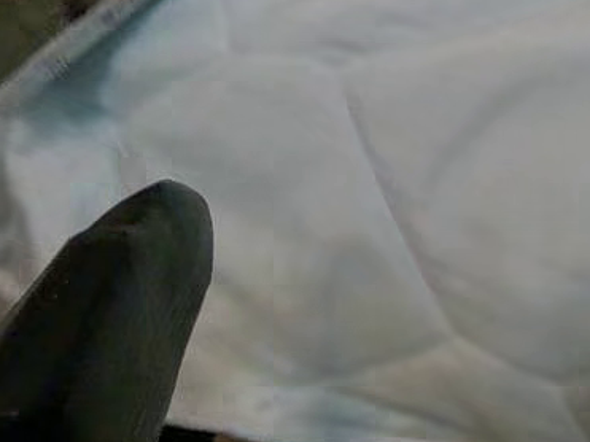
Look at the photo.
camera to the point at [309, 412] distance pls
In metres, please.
approximately 0.212m

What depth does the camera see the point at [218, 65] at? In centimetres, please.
approximately 20.6cm

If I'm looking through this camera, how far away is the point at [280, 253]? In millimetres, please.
approximately 198mm

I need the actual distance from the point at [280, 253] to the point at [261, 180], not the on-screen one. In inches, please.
approximately 0.9in

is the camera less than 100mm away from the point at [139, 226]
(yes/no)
yes

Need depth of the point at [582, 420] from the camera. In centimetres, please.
approximately 18.7cm

